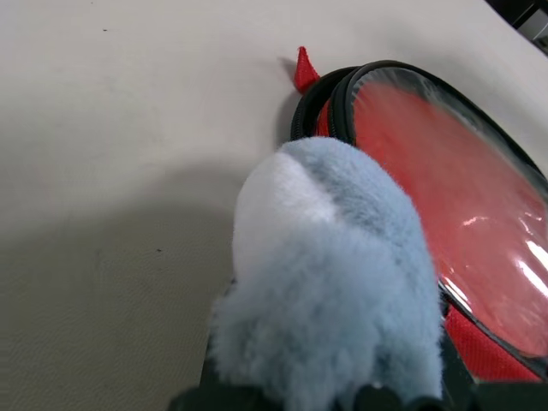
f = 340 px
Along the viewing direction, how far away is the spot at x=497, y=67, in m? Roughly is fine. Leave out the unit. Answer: 0.37
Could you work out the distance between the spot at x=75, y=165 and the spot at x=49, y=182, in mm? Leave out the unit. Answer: 10
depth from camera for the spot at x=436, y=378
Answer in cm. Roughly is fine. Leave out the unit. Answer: 6
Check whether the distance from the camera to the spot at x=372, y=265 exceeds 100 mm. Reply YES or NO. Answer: NO
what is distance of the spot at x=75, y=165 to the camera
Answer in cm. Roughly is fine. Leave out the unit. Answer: 11
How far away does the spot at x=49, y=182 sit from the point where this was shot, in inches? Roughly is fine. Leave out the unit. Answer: 4
